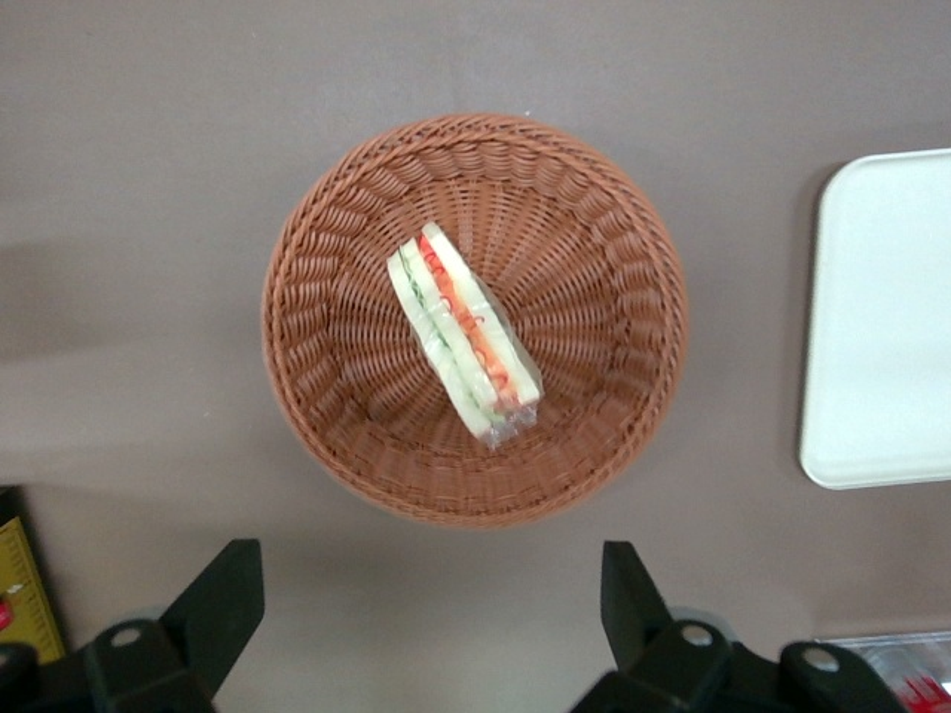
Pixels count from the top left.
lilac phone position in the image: Not in the image.
round reddish-brown wicker basket pixel: 306,284
up/down move to align with the cream tray at 884,320 (tool frame): Up: 4cm.
